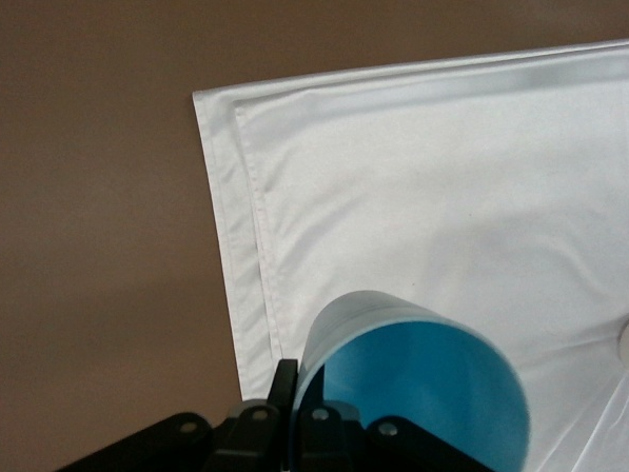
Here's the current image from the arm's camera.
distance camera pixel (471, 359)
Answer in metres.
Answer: That's 0.166m.
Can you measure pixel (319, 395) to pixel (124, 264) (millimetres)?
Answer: 379mm
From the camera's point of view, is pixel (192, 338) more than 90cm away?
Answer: no
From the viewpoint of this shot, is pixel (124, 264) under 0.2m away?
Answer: no
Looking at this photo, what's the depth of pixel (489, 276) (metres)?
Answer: Estimated at 0.472m.
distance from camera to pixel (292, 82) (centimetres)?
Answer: That's 43.6cm.
